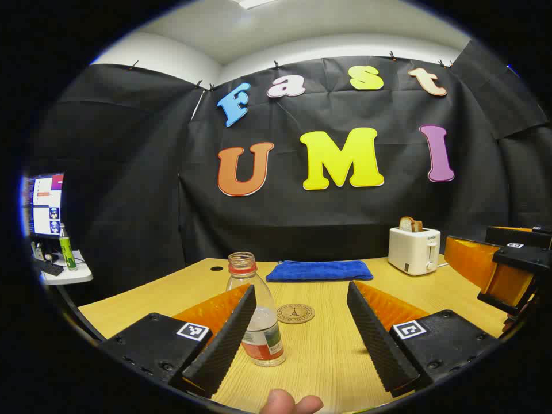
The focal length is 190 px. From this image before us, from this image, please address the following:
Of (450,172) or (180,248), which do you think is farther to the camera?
(180,248)

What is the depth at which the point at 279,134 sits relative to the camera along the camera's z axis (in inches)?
31.95

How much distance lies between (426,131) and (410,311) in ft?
3.029

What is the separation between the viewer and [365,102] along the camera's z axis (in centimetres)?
70.3

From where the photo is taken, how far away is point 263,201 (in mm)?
787

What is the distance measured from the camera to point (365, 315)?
85 millimetres

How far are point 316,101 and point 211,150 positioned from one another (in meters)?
0.611

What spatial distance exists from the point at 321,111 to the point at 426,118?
0.545 metres

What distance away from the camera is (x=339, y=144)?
734 mm

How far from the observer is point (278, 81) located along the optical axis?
0.851 metres

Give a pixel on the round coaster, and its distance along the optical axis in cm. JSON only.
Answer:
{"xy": [295, 313], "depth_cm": 32.8}

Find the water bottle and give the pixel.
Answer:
(256, 313)

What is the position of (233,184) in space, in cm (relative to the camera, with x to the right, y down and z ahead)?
(-19.7, -11.5, 83.0)

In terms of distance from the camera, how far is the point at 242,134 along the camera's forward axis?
858mm

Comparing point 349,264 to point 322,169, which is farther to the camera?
point 322,169

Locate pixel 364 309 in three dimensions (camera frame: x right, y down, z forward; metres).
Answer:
(0.053, 0.073, 0.089)

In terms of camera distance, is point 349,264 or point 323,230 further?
point 323,230

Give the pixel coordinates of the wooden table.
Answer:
(329, 356)

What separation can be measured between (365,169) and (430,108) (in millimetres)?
573

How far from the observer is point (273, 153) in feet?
2.635
